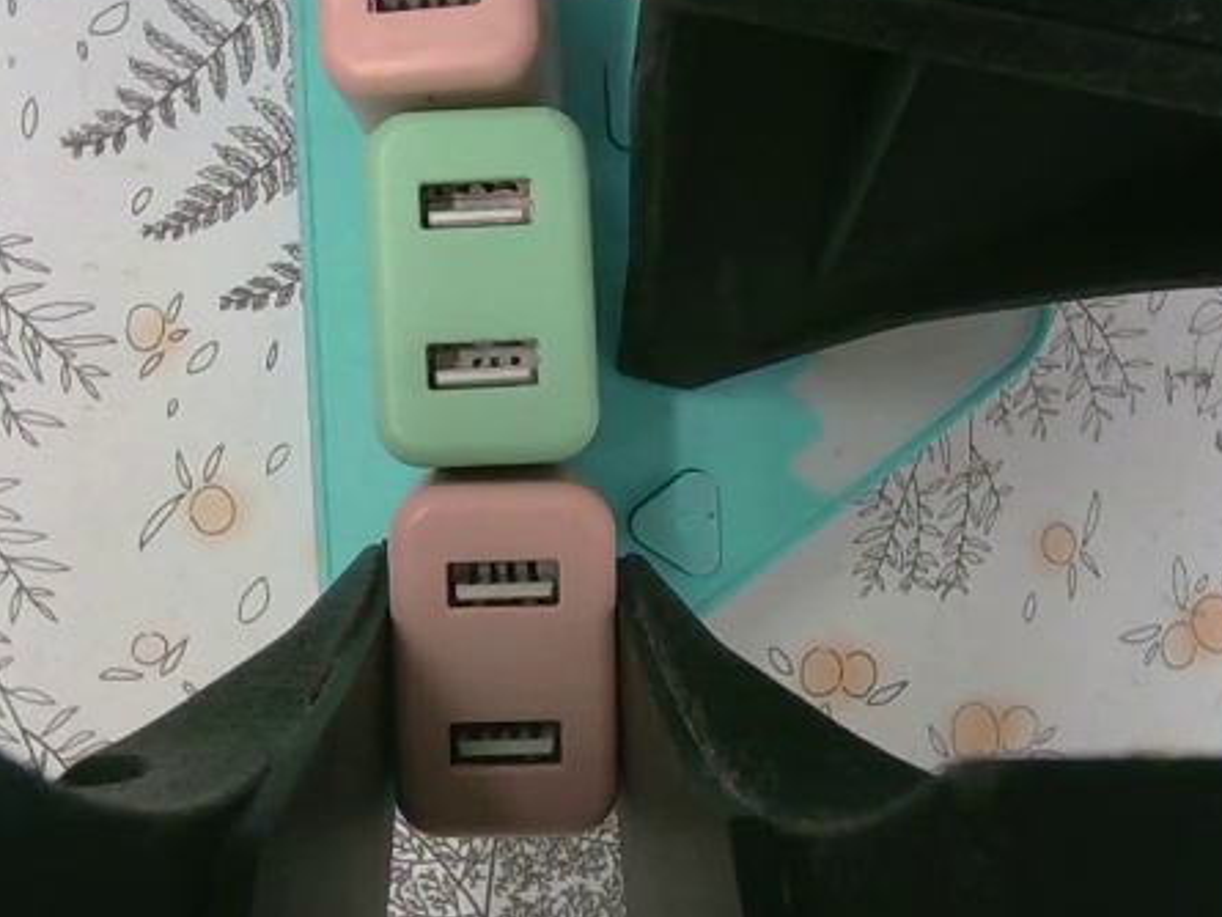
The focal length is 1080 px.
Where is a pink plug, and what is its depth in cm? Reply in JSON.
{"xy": [501, 564], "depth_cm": 12.2}
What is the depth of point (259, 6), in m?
0.19
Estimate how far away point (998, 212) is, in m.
0.12
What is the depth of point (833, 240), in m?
0.12
